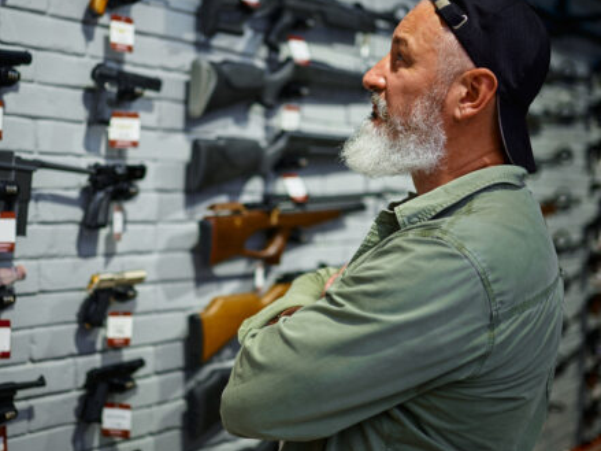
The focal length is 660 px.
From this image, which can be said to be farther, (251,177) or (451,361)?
(251,177)

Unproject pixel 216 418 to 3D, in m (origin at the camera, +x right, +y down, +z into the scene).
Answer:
(-0.33, 0.77, 2.61)

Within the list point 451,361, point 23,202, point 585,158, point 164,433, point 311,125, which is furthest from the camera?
point 585,158

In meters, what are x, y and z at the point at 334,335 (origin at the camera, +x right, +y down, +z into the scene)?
(0.06, 0.19, 1.19)

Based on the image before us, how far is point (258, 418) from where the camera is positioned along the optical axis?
4.06ft

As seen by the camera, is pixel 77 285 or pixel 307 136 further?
pixel 307 136

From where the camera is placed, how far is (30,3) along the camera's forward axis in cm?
203

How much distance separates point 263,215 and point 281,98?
0.57m

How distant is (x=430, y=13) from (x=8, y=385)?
1.60m

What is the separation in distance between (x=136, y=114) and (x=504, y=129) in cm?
134

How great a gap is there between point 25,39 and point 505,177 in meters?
1.52

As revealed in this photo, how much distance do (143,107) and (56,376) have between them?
994 mm

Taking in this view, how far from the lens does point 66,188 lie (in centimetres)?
215

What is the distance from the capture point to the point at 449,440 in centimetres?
127

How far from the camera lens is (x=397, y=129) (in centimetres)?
150

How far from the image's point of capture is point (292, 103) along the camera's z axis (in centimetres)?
299

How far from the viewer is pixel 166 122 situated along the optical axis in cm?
247

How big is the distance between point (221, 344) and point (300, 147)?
93 cm

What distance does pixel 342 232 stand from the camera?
3.31m

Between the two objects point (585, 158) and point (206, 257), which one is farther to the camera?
point (585, 158)

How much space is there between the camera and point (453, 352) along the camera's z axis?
119cm

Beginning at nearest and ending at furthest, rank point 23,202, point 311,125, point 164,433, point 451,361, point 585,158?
point 451,361, point 23,202, point 164,433, point 311,125, point 585,158

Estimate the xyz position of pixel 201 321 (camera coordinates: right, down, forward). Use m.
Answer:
(-0.38, 0.37, 2.50)
